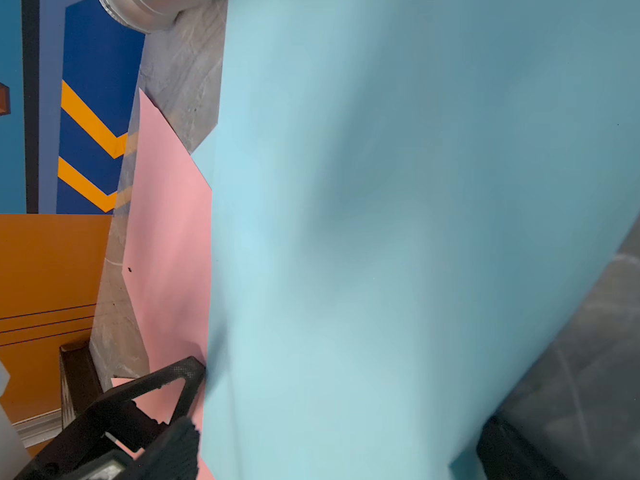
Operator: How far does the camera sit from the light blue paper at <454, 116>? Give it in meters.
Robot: 0.100 meters
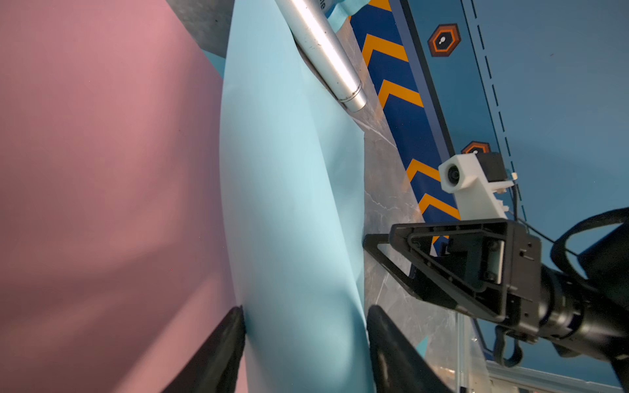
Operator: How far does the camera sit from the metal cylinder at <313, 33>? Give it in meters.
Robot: 0.203 meters
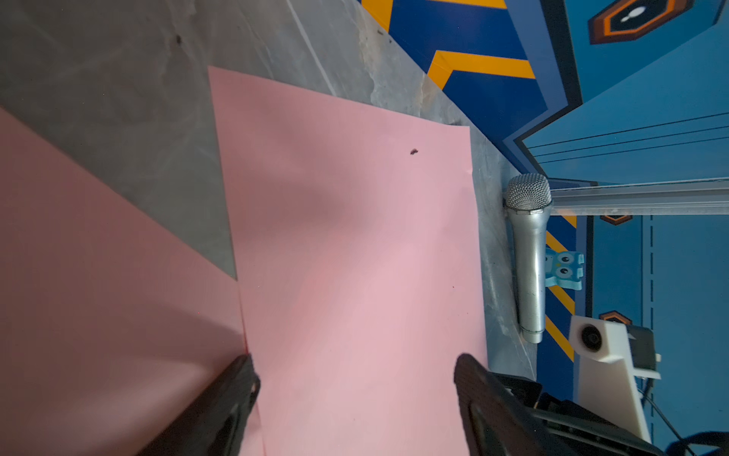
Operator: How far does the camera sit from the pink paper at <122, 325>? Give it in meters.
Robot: 0.073 meters
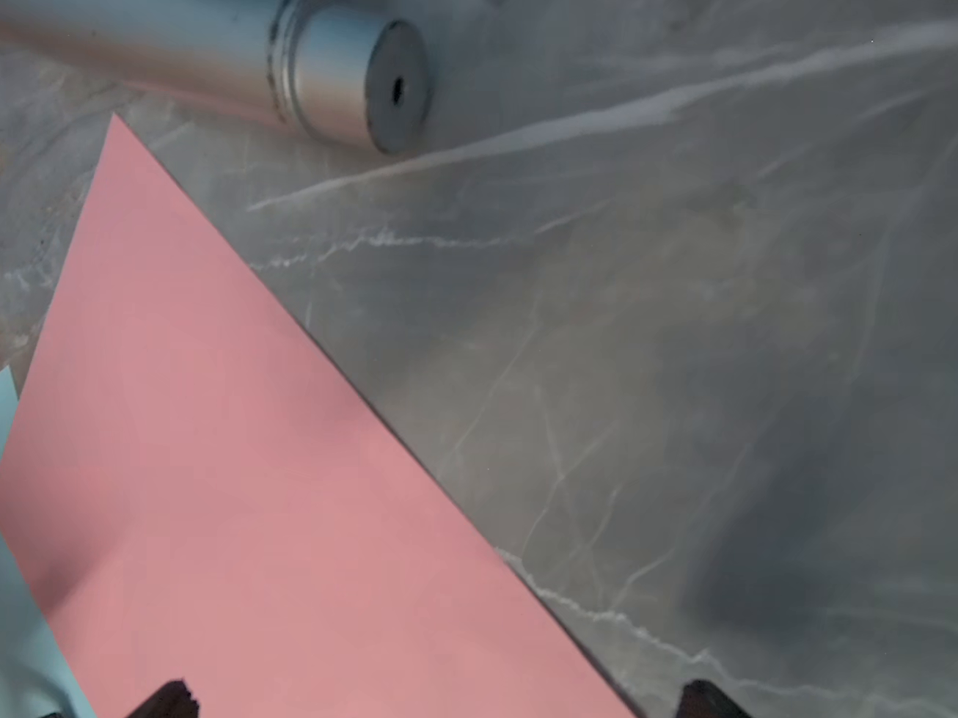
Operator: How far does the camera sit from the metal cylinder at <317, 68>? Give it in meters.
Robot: 0.110 meters
